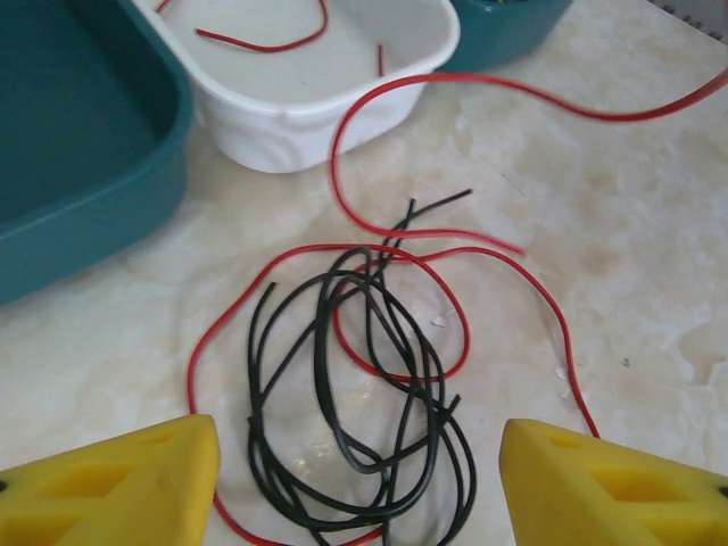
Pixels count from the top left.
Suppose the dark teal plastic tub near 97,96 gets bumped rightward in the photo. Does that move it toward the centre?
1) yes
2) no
1
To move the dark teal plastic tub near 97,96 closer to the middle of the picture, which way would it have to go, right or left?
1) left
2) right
2
